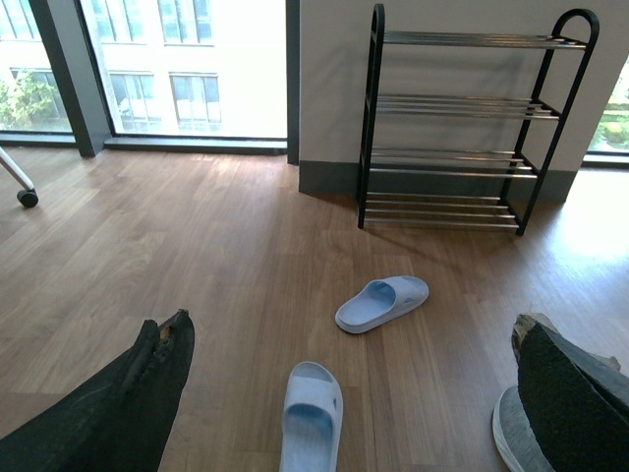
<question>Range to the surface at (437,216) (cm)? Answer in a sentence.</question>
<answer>The range from the camera to the surface at (437,216) is 123.9 cm.</answer>
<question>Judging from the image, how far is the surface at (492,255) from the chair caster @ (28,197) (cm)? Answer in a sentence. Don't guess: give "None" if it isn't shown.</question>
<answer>Going straight from the surface at (492,255) to the chair caster @ (28,197) covers 141.1 cm.</answer>
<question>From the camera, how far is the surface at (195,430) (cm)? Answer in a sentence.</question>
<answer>The distance from the camera to the surface at (195,430) comes out to 63.5 cm.</answer>
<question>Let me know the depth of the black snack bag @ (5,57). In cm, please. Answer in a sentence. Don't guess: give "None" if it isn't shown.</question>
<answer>None</answer>
